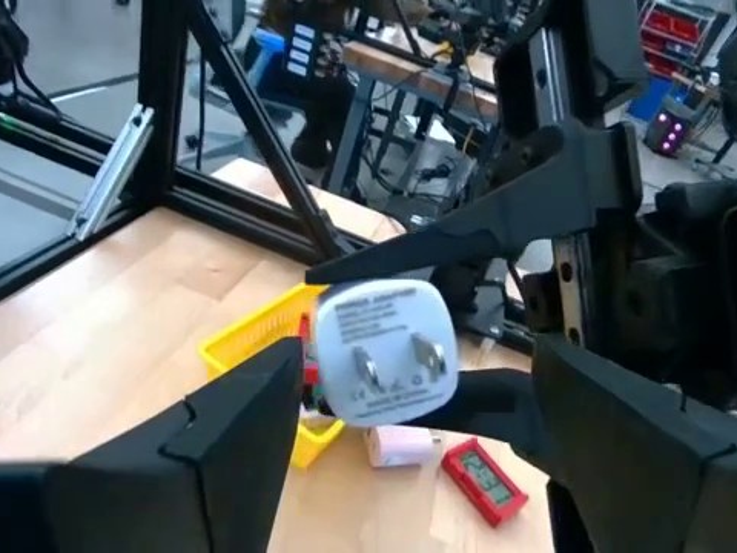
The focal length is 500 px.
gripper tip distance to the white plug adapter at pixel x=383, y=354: 9 millimetres
